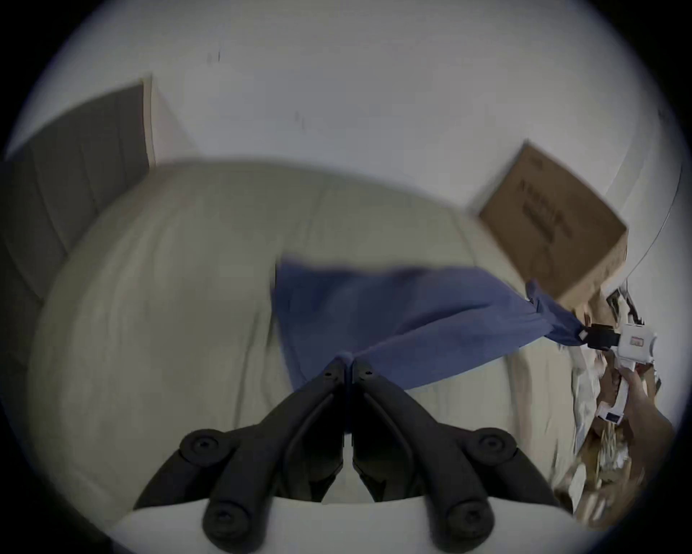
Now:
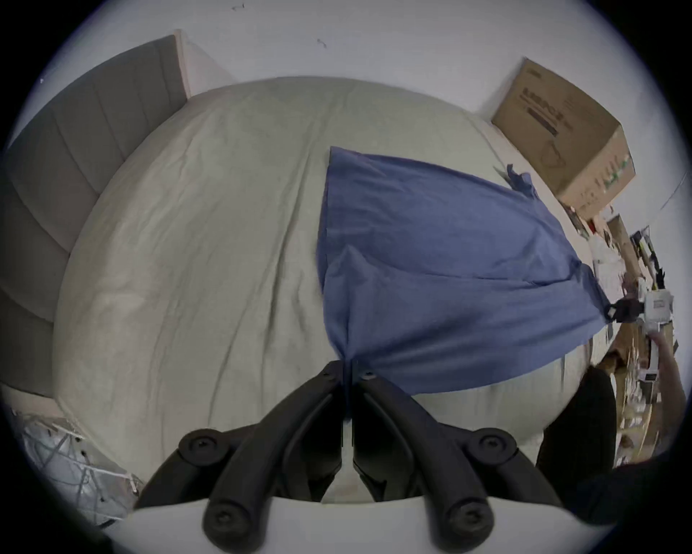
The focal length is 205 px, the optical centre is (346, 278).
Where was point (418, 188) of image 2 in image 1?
hidden
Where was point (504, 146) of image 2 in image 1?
[497, 257]
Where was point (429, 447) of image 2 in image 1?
on the gripper
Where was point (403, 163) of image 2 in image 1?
hidden
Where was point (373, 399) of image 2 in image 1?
on the gripper
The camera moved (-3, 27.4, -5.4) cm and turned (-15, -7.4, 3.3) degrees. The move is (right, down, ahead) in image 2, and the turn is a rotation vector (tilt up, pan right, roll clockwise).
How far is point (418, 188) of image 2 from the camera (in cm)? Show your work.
In image 1: hidden, so can't triangulate
Estimated depth ≈ 29.1 cm
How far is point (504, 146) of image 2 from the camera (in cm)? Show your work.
In image 1: (497, 257)
Lens distortion: too large to triangulate
Estimated depth ≈ 53.9 cm
